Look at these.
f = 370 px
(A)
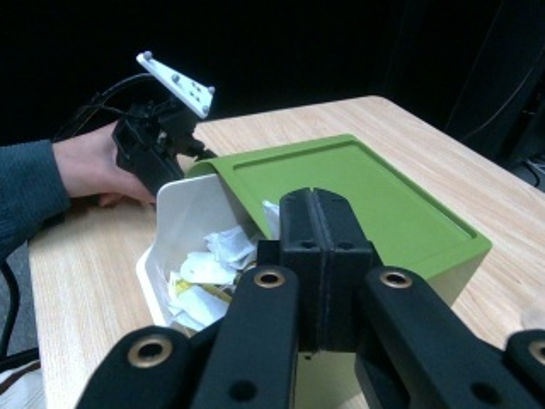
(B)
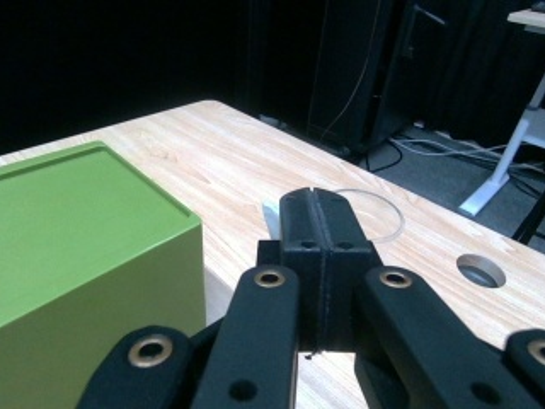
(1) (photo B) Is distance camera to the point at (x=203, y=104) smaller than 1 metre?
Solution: Yes
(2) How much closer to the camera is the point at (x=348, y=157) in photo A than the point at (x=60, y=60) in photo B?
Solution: 0.763 metres
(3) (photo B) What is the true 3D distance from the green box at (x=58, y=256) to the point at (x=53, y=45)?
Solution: ~1.051 metres
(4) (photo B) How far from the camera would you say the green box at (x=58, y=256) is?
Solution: ~0.196 metres
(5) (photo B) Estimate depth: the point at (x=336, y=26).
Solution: ~1.395 metres
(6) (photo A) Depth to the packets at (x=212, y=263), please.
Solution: ~0.270 metres
